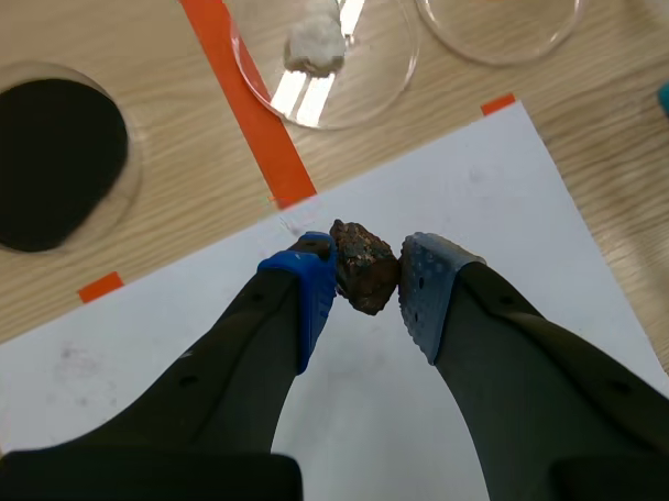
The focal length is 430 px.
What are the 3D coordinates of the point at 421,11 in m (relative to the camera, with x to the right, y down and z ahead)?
(0.045, -0.124, 0.224)

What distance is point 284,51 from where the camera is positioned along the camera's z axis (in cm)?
21.7

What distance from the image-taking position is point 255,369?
91 mm

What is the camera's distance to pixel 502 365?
95 millimetres

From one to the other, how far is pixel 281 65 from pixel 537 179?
0.14 m

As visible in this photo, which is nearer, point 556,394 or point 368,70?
point 556,394

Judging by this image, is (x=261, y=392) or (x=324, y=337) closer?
(x=261, y=392)

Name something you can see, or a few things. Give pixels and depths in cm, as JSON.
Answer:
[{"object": "white paper", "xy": [503, 206], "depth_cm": 21.7}]

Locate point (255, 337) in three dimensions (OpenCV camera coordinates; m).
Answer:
(-0.016, 0.018, 0.090)

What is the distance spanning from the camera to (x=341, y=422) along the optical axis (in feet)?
0.66

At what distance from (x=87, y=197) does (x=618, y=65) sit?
0.28 m

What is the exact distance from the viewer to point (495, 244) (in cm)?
21.5

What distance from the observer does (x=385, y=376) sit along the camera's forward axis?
8.06 inches

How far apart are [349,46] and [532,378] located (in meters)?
0.19

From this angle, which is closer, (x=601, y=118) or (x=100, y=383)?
(x=100, y=383)

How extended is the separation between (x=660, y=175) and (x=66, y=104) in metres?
0.30

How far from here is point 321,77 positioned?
217 mm

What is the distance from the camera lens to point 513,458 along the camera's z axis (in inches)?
3.62
